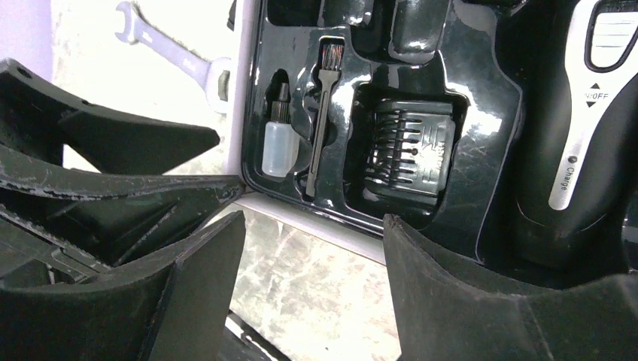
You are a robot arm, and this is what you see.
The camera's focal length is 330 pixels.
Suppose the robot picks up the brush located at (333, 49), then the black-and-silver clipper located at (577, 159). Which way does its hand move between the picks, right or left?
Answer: right
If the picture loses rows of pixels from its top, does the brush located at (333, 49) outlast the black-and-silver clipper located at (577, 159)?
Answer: no
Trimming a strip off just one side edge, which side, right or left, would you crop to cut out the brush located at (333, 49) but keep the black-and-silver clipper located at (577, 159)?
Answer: left
